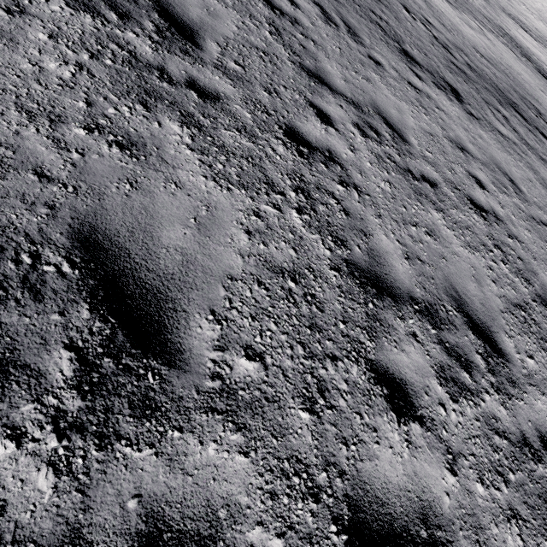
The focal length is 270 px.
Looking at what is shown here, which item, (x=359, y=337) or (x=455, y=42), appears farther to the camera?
(x=455, y=42)

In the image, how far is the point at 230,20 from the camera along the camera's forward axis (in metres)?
4.49

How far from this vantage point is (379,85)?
6.19m

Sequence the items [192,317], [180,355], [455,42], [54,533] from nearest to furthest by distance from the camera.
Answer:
[54,533], [180,355], [192,317], [455,42]

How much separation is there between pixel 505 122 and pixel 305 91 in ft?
32.1

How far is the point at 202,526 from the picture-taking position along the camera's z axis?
151 centimetres

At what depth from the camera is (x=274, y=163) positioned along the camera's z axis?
3.29 metres

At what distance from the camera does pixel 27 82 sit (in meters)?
2.30

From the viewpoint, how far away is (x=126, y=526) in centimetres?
139

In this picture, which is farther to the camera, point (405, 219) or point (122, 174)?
point (405, 219)

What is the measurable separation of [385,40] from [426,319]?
360 inches

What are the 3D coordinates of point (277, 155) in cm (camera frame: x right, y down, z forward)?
(5, -147, 339)

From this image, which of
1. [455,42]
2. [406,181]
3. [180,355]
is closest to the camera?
[180,355]

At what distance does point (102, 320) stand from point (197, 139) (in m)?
2.08

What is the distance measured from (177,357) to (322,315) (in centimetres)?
133

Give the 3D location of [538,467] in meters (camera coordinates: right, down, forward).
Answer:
(2.80, 2.06, 2.90)

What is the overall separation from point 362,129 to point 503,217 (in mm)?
3653

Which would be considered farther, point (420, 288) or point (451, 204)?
point (451, 204)

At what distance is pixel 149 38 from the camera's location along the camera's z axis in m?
3.32

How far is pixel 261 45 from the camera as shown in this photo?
4570 mm

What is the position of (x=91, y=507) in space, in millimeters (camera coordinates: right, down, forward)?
(-908, 1164, 1361)

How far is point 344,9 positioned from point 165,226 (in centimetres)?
952

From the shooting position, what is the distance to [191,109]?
3068 millimetres
